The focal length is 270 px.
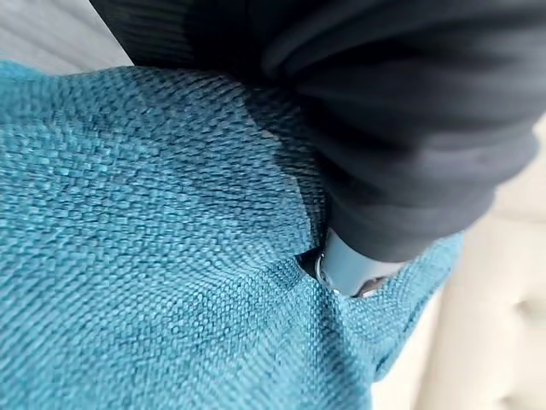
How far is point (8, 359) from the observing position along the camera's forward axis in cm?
8.2

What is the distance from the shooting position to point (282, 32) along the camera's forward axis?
0.204ft

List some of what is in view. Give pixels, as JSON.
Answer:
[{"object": "woven teal fabric", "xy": [153, 255]}]

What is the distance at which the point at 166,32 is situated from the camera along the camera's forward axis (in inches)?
3.55

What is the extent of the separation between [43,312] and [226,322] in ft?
0.19

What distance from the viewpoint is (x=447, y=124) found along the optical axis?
0.06 m

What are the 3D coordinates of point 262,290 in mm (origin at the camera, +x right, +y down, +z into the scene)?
(-6, 24, 92)

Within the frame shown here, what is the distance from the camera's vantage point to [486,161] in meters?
0.06

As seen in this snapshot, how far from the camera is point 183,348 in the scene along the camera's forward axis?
0.294 ft

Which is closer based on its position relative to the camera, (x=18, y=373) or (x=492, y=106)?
(x=492, y=106)

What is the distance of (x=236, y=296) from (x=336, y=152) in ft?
0.18

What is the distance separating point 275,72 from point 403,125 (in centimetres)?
3.7

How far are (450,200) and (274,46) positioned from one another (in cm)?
6.0

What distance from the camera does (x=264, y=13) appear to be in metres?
0.06

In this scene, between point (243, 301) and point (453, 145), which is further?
point (243, 301)

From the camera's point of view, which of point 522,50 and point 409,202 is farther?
point 409,202

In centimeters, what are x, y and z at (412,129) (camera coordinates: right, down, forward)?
(3.0, -2.0, 6.0)

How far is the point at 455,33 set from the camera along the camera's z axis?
46mm
